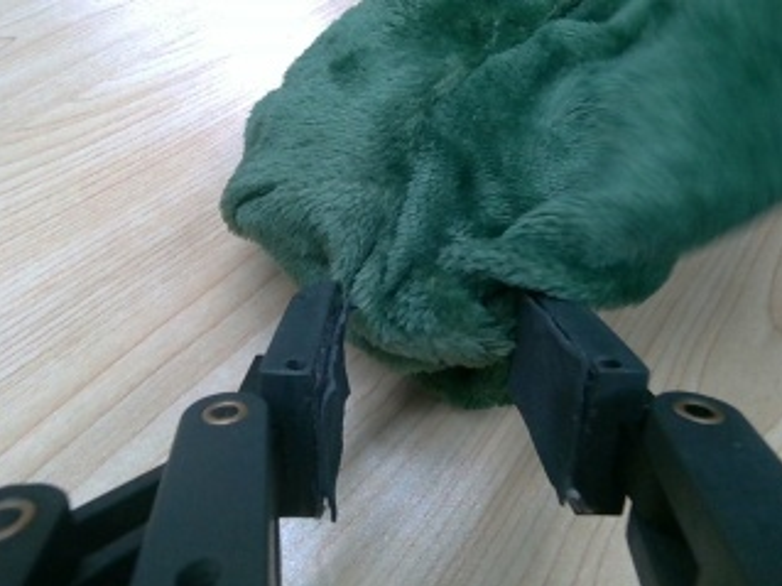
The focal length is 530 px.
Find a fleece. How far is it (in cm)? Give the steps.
Pixel: (506, 148)
Endpoints: (221, 203), (778, 203)
Size in the image = 778 - 221 = 557 px
True size: about 11.1 cm
Depth = focal length * true size / size in the image = 530 * 11.1 / 557 = 10.6 cm
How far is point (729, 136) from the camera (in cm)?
9.9
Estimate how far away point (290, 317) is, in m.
0.09
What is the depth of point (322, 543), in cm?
12.5
